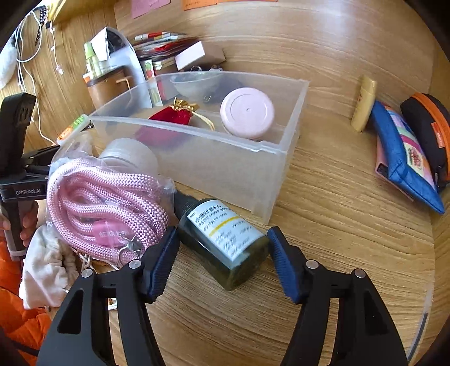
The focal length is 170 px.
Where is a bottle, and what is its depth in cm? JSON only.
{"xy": [230, 248], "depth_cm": 9.0}
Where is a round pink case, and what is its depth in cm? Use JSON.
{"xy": [247, 111], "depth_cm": 17.5}
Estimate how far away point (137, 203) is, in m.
0.112
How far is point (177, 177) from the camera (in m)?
0.171
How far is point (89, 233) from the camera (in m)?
0.108
